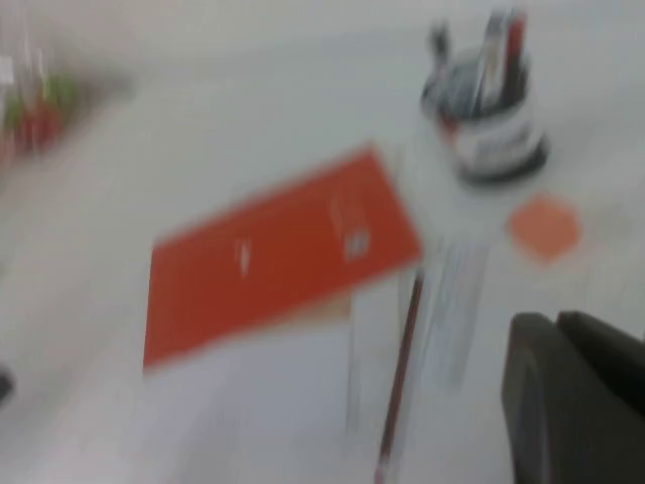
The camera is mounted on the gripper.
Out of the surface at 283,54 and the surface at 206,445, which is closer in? the surface at 206,445
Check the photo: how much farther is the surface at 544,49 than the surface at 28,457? 12.3cm
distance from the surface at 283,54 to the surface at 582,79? 46.2cm
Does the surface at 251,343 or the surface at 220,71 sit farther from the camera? the surface at 220,71
